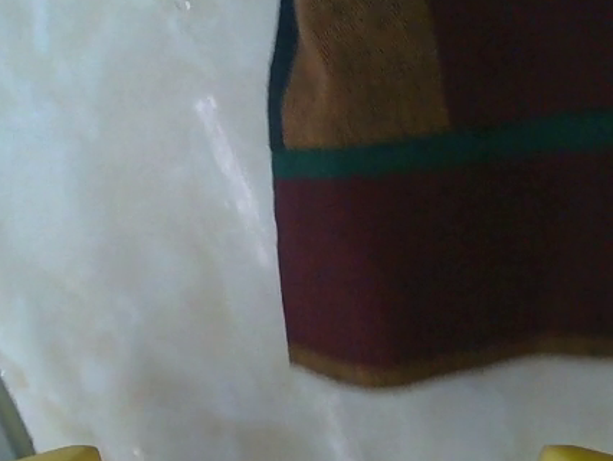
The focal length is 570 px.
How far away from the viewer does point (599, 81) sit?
0.096m

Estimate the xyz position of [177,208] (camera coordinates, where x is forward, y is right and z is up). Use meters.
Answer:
(0.129, -0.029, 0.005)

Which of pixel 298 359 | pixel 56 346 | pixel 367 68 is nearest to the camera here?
pixel 367 68

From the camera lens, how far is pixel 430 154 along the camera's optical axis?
9.7 centimetres

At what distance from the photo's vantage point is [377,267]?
10.2cm

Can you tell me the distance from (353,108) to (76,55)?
0.072m

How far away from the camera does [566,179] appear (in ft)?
0.325

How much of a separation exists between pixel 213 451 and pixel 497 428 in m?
0.067

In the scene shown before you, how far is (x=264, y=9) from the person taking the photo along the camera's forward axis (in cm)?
11.8

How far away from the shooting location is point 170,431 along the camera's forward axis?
13.8cm

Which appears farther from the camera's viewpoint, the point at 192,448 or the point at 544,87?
the point at 192,448

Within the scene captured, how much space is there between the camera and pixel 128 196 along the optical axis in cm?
13.3

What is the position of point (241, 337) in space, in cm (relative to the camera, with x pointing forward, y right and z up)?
(12.9, -1.5, -2.5)

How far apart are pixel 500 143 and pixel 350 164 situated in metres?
0.026

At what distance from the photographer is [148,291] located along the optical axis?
13.4 centimetres

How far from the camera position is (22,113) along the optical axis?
0.453ft

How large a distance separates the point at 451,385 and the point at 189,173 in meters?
0.073

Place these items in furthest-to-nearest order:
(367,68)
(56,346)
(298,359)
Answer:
(56,346), (298,359), (367,68)

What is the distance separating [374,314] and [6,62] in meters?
0.106

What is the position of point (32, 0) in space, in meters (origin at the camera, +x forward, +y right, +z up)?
(0.133, -0.063, 0.053)

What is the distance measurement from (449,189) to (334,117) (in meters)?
0.024

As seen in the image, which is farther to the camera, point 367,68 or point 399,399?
point 399,399

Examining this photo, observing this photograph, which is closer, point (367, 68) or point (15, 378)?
point (367, 68)
